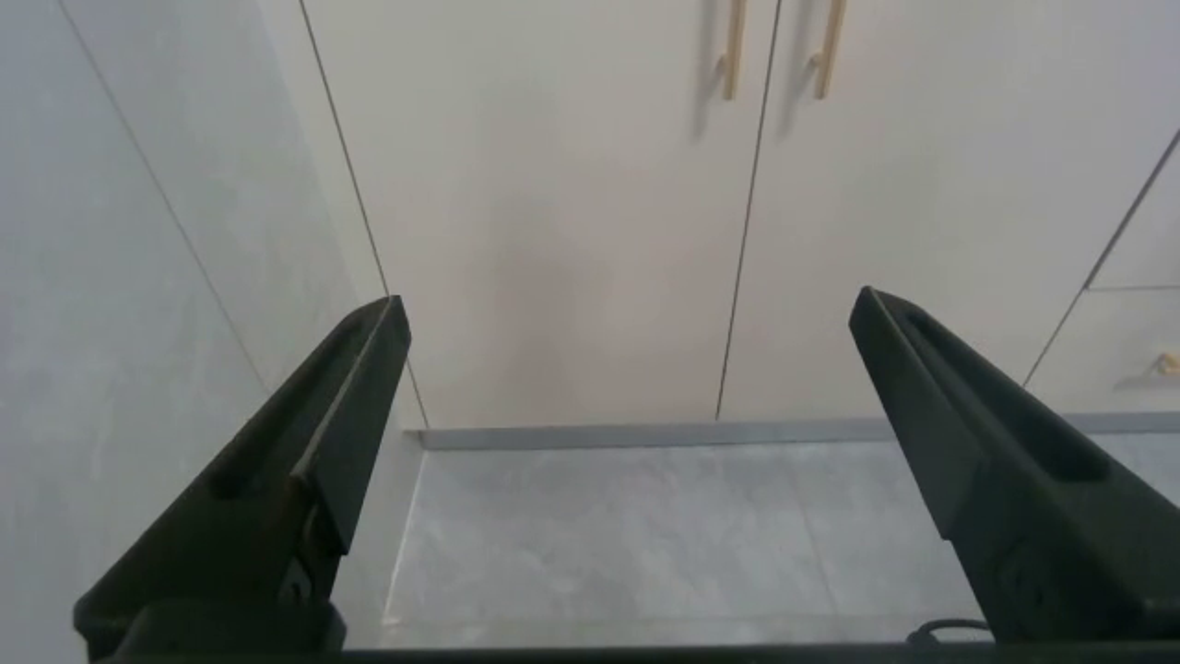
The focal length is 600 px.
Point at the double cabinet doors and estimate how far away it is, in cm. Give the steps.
Location: (775, 203)
Opposite edges: (367, 213), (1121, 213)
Size in pixels = 1121 - 367 = 754 px
Physical size ≈ 84.1 cm
Depth = focal length * physical size / size in pixels = 600 * 84.1 / 754 = 66.9 cm
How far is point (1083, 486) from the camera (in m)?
0.074
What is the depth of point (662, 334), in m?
0.755
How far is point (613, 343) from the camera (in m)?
0.761
